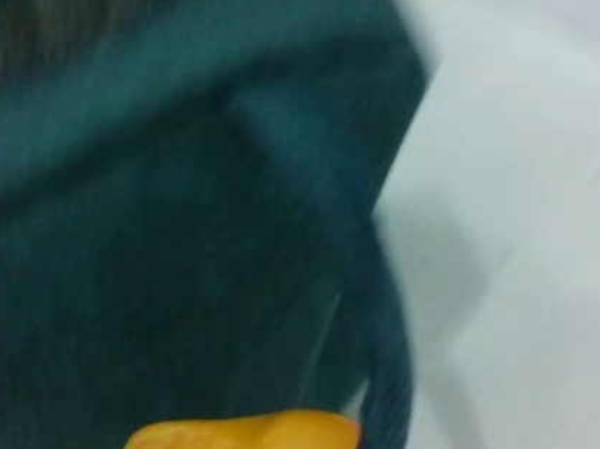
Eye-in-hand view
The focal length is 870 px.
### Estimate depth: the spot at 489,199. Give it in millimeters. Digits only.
448

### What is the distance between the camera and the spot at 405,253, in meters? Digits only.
0.433

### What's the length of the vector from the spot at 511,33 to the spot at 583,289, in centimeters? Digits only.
17.8

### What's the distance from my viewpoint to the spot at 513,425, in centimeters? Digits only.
36.7

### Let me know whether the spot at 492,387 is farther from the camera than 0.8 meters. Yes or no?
No.

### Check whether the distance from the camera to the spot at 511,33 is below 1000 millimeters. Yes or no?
Yes.

